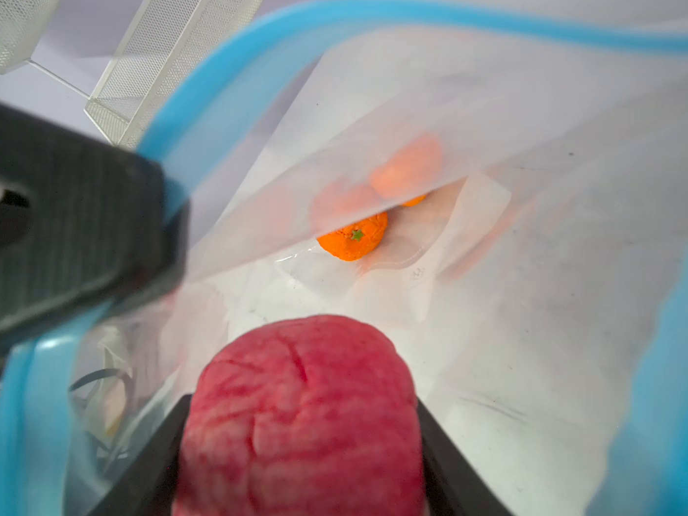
the depth at the zip-top bag seen at <569, 241>? Round it. Tell me briefly.
Answer:
About 18 centimeters.
quick check: the orange toy fruit seen at <355, 238> left or right of the tool tip
Tell me briefly.
Answer:
Pretty sure it's right.
So is the zip-top bag seen at <569, 241> left of the fingers, or right of them? Tell me briefly.
Answer:
Confirmed: right.
How far does the hand need to go straight ahead to be even with the orange toy fruit seen at <355, 238>? Round it. Tell me briefly.
Answer:
17 centimeters forward.
What's the range from the camera to the pink toy food seen at <304, 449>? Round it. Tell me briefly.
Answer:
I'd say 6 centimeters.
